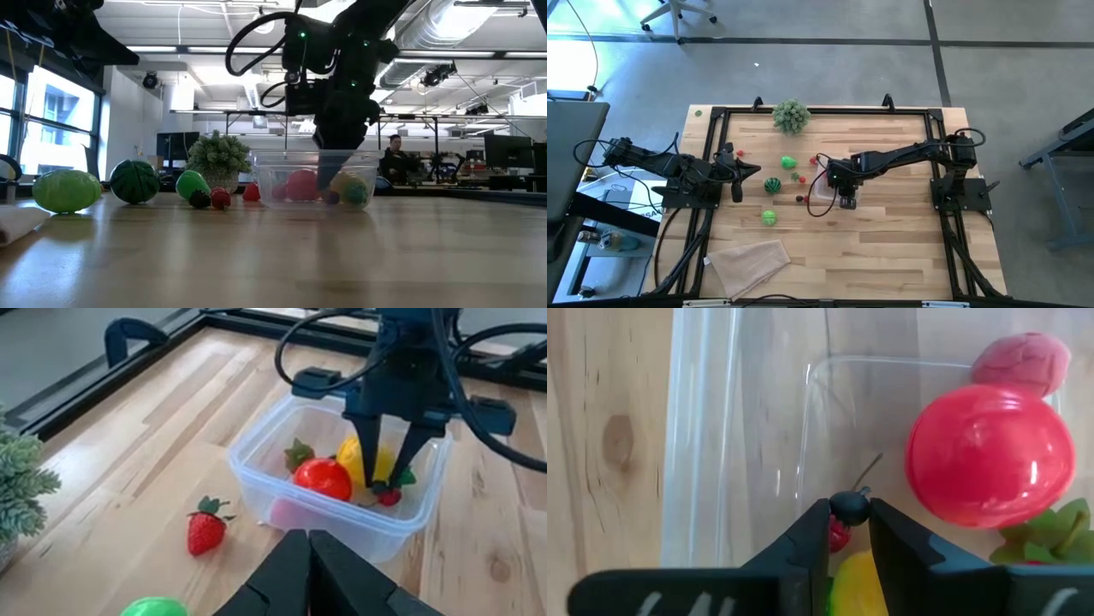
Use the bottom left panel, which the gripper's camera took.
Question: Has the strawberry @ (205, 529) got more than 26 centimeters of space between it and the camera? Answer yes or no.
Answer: yes

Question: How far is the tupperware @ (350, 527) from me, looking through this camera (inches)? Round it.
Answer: Close to 13 inches.

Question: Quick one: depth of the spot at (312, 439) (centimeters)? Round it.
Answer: Roughly 49 centimeters.

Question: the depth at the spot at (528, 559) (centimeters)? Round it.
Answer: I'd estimate 39 centimeters.

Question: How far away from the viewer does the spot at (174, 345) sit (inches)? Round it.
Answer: 28 inches from the camera.

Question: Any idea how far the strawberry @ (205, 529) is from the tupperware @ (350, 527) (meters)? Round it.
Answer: Straight line: 0.12 meters.

